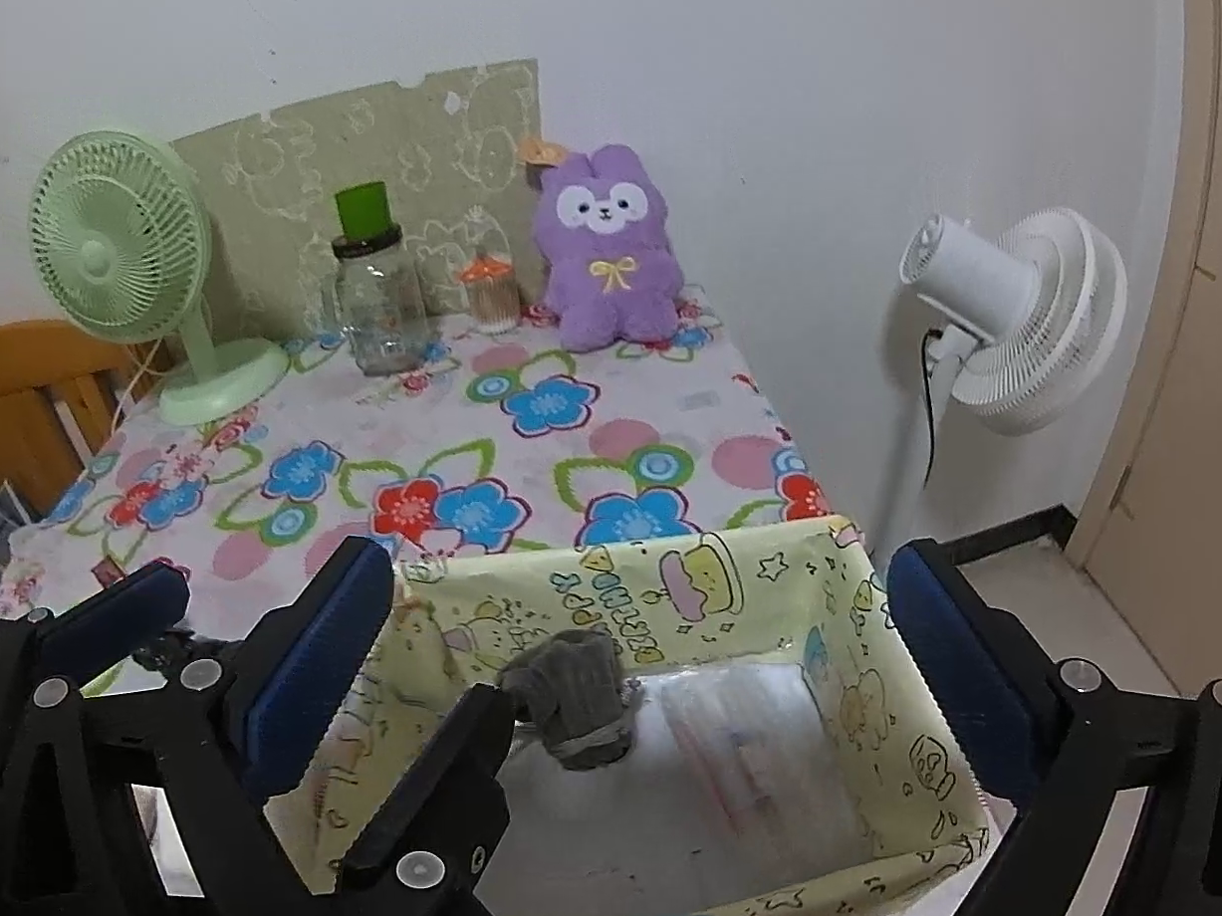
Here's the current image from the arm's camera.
Assuming the yellow cartoon-print fabric basket at (854, 695) stays put, should the purple plush bunny be carried down or up in the picture to reach it? down
Would you say the yellow cartoon-print fabric basket at (854, 695) is closer to the viewer than the purple plush bunny, or farther from the viewer? closer
Compared to the purple plush bunny, does the yellow cartoon-print fabric basket at (854, 695) lie to the left or the right in this wrist-camera image? right
Estimate the width of the purple plush bunny: is it above 75 mm? Yes
